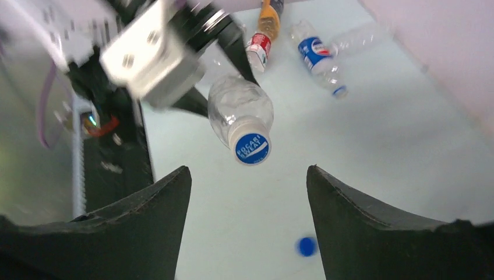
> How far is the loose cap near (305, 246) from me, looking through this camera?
0.414 meters
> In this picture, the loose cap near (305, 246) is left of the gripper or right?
right
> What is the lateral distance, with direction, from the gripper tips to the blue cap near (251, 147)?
right by 0.003 meters
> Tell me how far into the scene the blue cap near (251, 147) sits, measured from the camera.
0.179 meters
